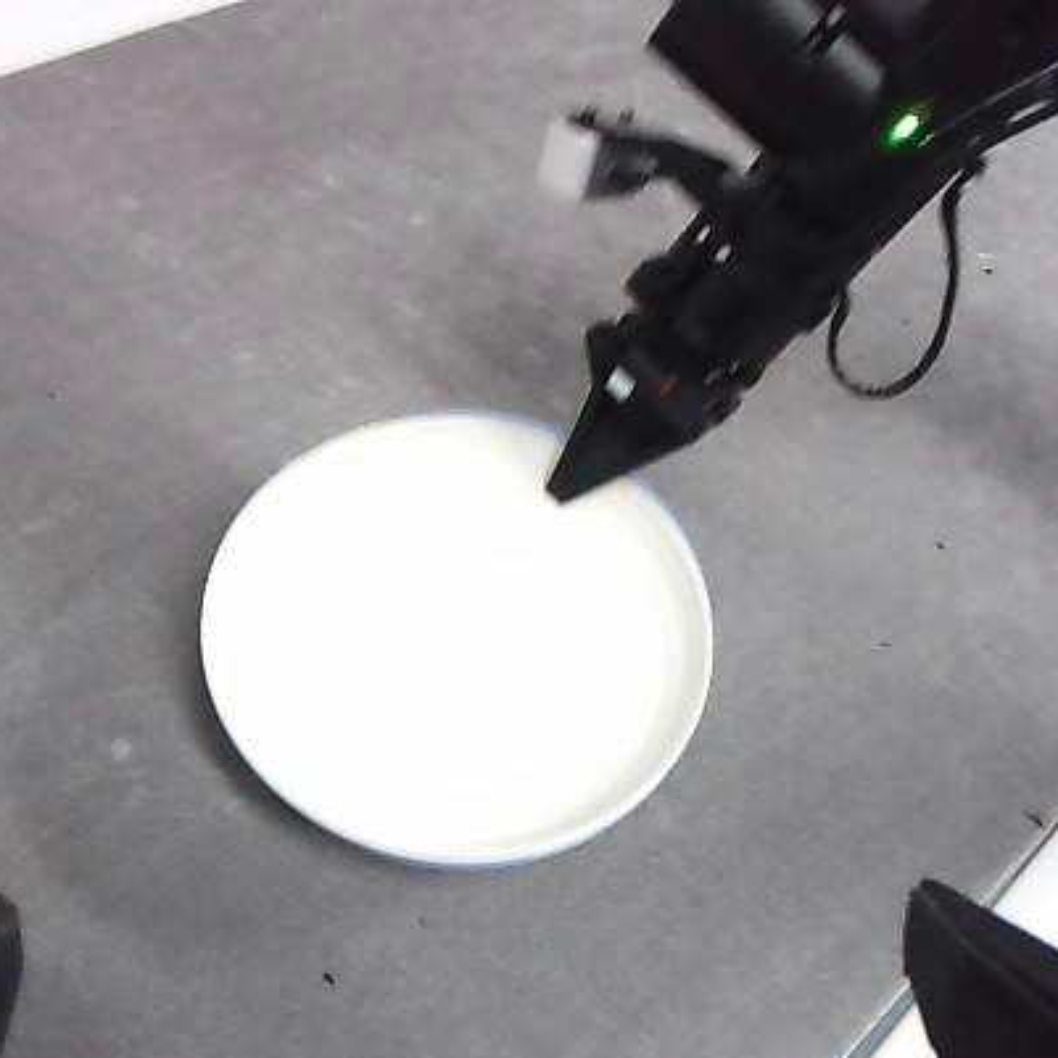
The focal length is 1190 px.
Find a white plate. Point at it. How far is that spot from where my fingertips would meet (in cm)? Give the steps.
Where the fingertips would meet: pixel (477, 922), depth ~ 12.3 cm
White plate: pixel (457, 660), depth ~ 52.9 cm
Forward = object depth - fingertip depth = 52.9 - 12.3 = 40.6 cm
Right of the fingertips ~ -0.6 cm
Down from the fingertips ~ -1.8 cm
Straight-line distance = sqrt(forward**2 + right**2 + down**2) = sqrt(40.6**2 + (-0.6)**2 + (-1.8)**2) = 40.6 cm
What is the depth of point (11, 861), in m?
0.477
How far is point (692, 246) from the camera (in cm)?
48.0
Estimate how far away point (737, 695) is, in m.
0.556
